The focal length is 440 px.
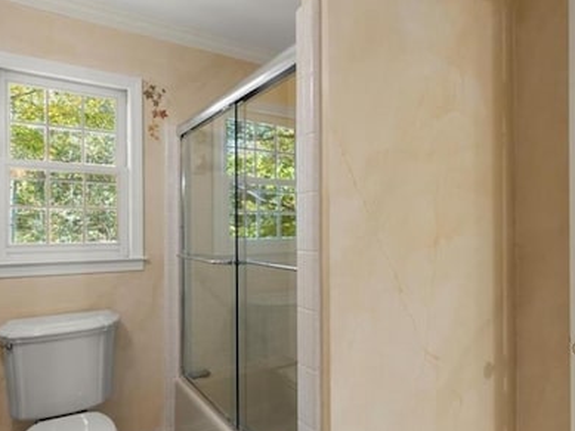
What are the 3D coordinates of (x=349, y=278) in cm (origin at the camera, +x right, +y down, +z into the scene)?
(15, 15, 102)

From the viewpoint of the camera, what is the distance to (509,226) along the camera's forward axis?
1.38m

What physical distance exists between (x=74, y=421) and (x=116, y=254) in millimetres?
780

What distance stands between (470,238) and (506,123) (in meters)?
0.42

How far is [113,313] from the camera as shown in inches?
86.3

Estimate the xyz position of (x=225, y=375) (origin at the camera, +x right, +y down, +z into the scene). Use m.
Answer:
(-0.28, 0.75, 2.05)

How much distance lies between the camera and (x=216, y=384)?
2099 millimetres

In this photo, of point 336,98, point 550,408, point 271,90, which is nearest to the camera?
point 336,98

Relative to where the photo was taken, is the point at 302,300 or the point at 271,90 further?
the point at 271,90

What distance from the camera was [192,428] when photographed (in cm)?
216

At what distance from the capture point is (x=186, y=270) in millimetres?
2395

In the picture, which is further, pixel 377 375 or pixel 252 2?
pixel 252 2

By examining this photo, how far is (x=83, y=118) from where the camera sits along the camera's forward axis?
2.28 m

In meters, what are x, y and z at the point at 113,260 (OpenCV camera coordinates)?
(-0.87, 0.23, 2.26)

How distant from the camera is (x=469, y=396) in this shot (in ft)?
4.13

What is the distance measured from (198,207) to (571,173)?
1.68m

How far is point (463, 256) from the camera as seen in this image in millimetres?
1250

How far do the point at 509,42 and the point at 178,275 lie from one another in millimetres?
1888

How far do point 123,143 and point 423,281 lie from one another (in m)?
1.80

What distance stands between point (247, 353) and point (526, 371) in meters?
1.14

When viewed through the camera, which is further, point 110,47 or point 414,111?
point 110,47

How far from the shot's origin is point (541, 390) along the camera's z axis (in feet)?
4.27

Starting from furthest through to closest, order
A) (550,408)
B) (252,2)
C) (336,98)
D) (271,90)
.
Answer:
(252,2) → (271,90) → (550,408) → (336,98)
